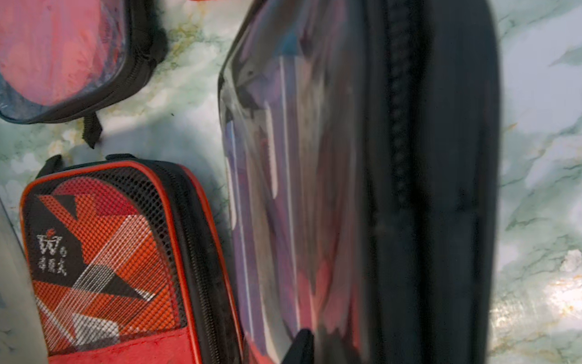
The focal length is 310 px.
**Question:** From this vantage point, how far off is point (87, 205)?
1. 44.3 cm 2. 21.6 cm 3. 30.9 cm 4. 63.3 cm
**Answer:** 2

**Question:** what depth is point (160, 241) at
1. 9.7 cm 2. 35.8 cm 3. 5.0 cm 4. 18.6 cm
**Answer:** 4

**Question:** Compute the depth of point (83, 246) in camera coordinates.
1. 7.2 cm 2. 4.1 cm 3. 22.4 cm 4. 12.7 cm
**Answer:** 3

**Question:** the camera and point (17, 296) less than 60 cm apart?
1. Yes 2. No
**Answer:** 1

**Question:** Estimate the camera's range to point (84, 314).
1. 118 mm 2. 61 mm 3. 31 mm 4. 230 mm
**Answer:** 4

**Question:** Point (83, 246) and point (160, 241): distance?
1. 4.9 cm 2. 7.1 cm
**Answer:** 2

